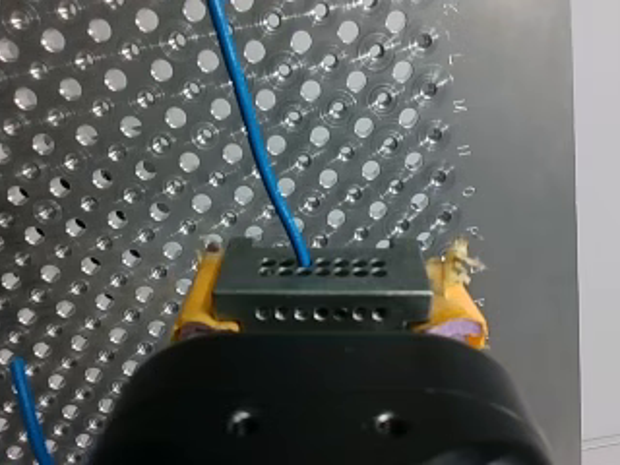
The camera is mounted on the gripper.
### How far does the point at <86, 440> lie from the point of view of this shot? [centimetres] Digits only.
32

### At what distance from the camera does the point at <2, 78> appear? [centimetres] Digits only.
25

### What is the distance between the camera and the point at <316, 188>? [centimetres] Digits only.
27

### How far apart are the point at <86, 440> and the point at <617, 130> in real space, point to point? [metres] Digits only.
0.50

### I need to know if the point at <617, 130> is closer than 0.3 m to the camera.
nope

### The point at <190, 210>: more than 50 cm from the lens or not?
nope

